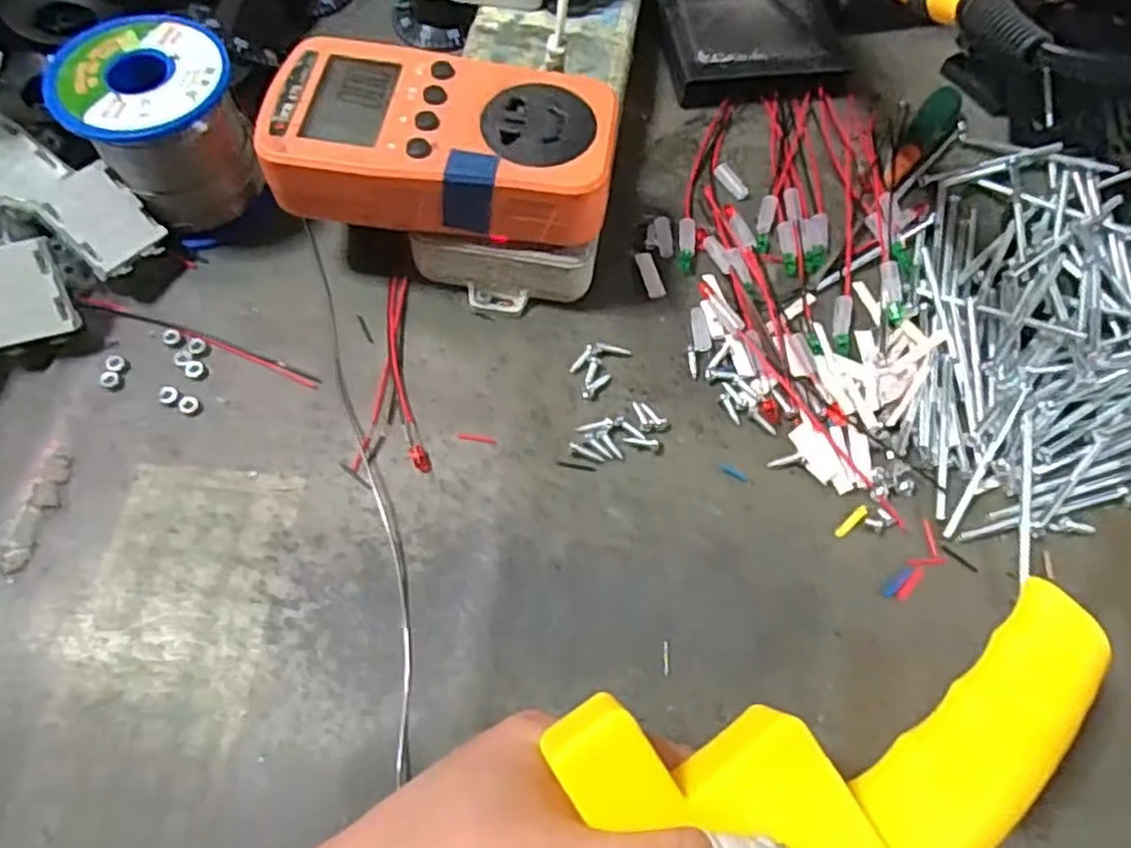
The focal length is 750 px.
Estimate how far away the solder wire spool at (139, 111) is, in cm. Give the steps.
Edges: (86, 30), (260, 195)
True size ~ 9.9 cm
Size in the image = sqrt((260 - 86)**2 + (195 - 30)**2) = 240 px
Depth = focal length * true size / size in the image = 750 * 9.9 / 240 = 30.9 cm
